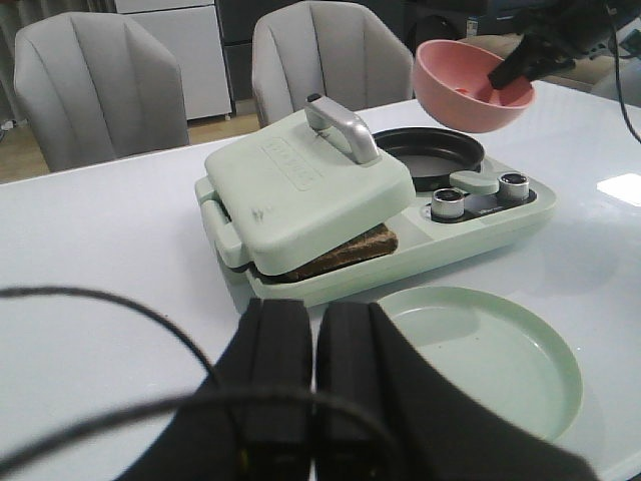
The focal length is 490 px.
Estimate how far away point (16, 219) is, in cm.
70.1
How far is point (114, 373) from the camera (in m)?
0.438
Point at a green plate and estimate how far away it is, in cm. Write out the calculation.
Pixel: (486, 343)
Edges: (414, 288), (577, 411)
Apparent span = √((577 - 414)² + (411 - 288)²) = 204 px
Real span ≈ 16.5 cm
Distance = focal length · real span / apparent span = 490 · 16.5 / 204 = 39.6 cm
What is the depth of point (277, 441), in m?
0.072
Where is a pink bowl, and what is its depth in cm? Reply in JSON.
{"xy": [455, 92], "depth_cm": 48.6}
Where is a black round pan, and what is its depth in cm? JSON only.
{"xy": [433, 152], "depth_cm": 67.3}
